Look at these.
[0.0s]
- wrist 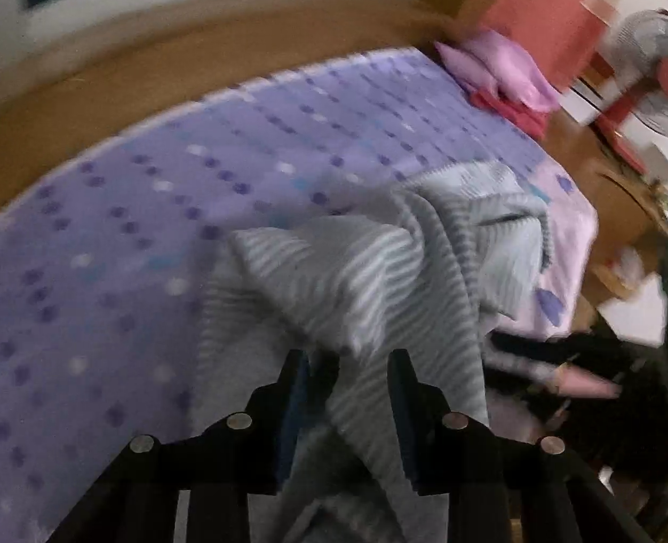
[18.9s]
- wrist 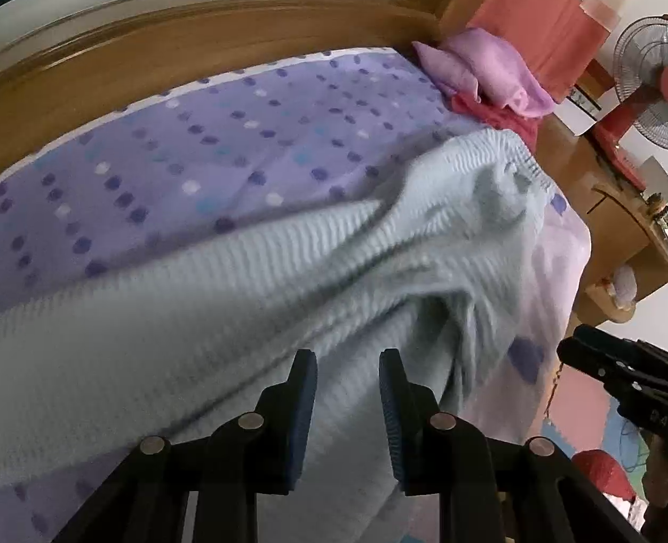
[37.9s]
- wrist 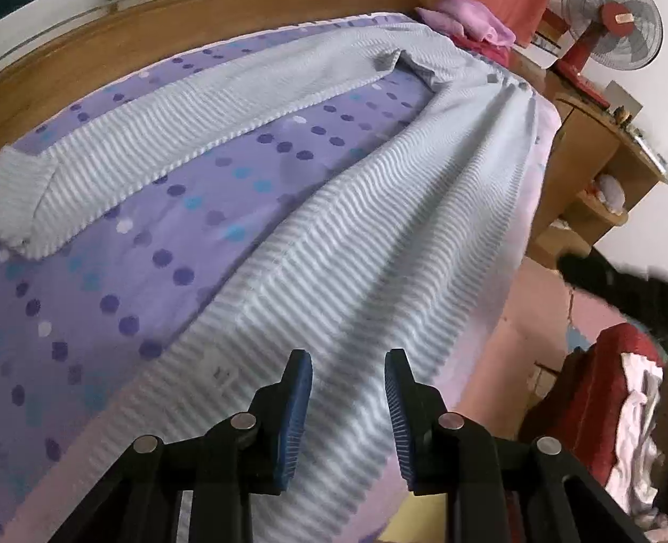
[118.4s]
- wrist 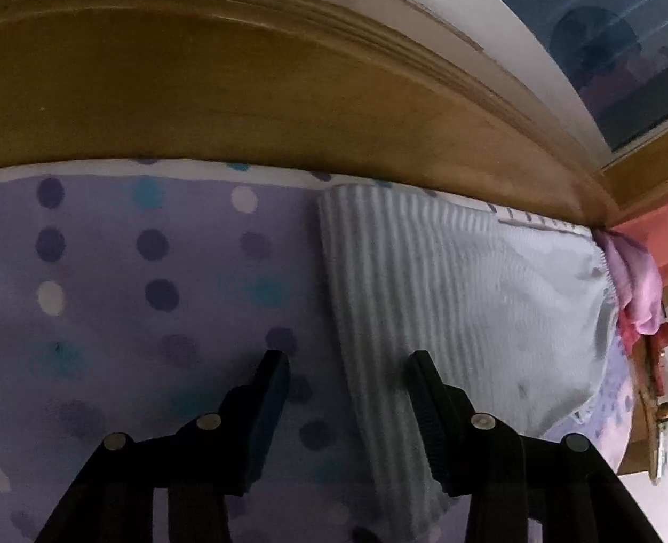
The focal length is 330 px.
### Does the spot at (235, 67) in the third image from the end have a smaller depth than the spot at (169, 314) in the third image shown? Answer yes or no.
No.

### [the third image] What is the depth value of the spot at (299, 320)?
0.164 m.

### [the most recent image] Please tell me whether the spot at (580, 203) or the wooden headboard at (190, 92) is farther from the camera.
The spot at (580, 203).

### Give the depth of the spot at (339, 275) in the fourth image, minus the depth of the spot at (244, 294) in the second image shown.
-0.030 m.

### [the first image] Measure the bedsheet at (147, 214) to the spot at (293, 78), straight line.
0.227 m.

